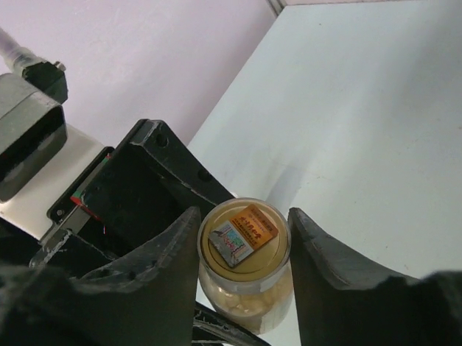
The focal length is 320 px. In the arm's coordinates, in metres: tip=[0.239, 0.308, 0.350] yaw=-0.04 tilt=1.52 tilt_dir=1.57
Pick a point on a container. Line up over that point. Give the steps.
Container: at (247, 286)
Spot straight below the gripper: (398, 327)
Gap right in the picture ≈ 0.007 m, ignoring height (the point only appears left of the landing spot because of the viewpoint)
Gap up in the picture ≈ -0.038 m, ignoring height (the point only appears above the landing spot because of the viewpoint)
Picture right, in the arm's axes = (cos(yaw), sin(yaw)) = (cos(-0.04), sin(-0.04)) = (0.999, -0.040)
Picture up, in the arm's axes = (-sin(yaw), cos(yaw)) = (0.040, 0.999)
Move = gap right * picture right + gap up * picture up = 0.007 * (0.999, -0.040) + (-0.038) * (0.040, 0.999) = (0.005, -0.038) m
Target = tip + move = (0.239, 0.308) + (0.005, -0.038) = (0.244, 0.270) m
Distance to move = sqrt(0.005^2 + (-0.038)^2) = 0.038 m
Lined up before moving (within 0.02 m)? 0.038 >= 0.02, so no
